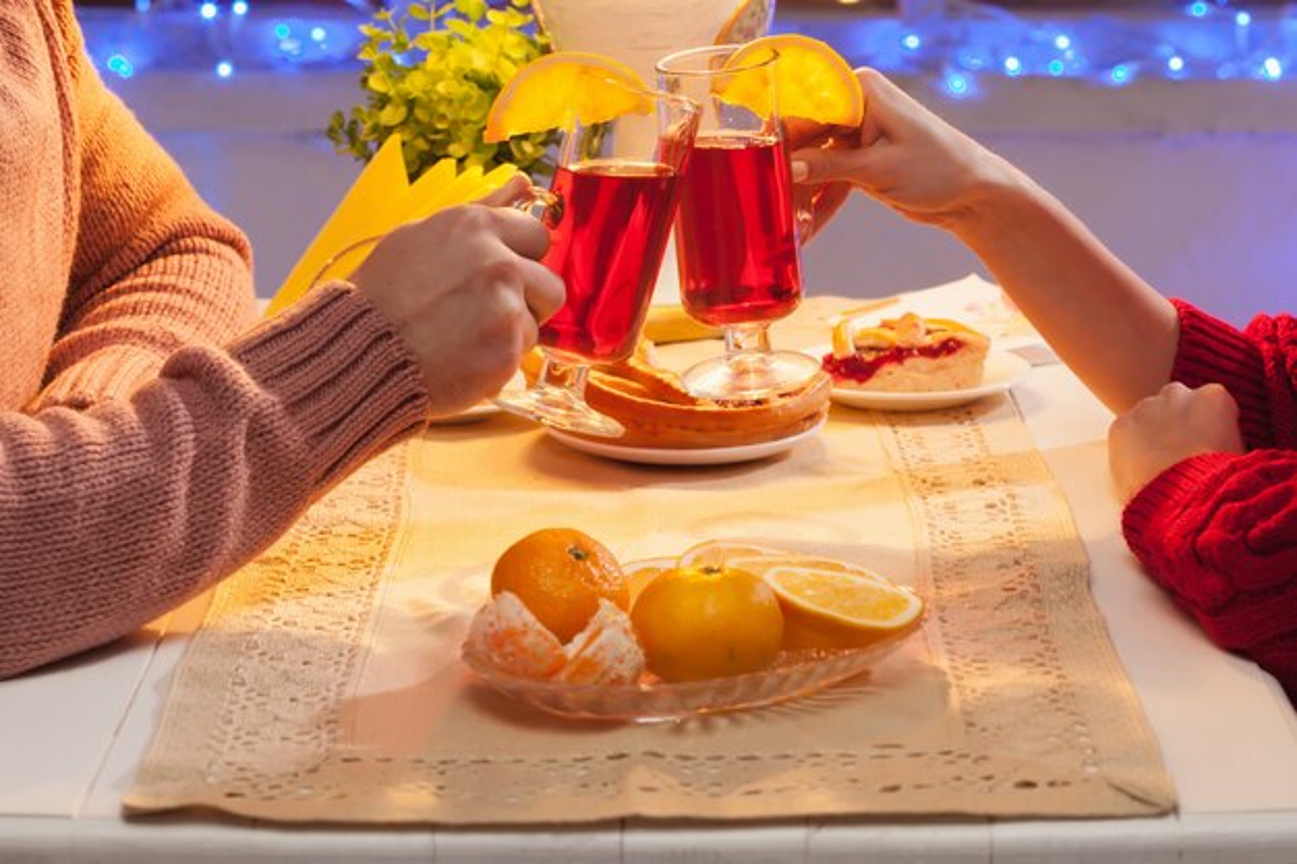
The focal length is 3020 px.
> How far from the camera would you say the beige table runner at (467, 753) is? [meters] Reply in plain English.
About 1.19 m from the camera.
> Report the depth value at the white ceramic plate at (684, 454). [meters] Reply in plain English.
Maybe 1.52 m.
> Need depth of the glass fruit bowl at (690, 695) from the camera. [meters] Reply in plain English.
It's about 1.20 m away.
